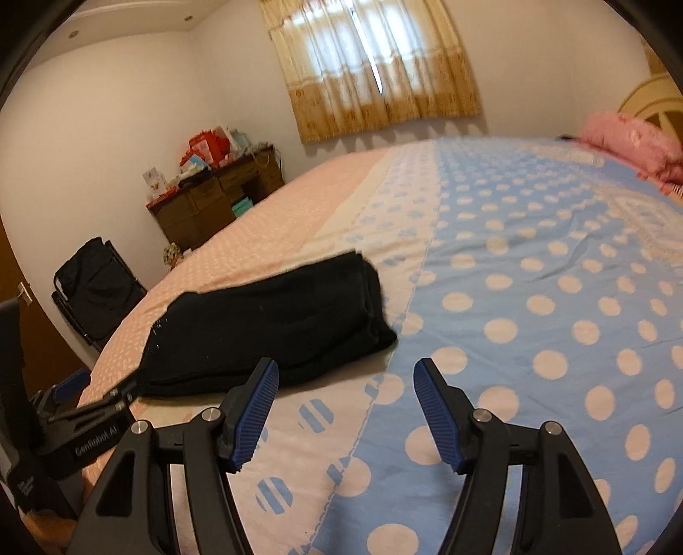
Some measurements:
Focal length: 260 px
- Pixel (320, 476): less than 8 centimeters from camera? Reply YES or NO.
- NO.
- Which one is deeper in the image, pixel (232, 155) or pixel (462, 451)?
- Pixel (232, 155).
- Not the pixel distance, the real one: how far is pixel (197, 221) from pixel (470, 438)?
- About 198 centimeters.
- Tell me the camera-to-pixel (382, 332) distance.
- About 22 centimeters.
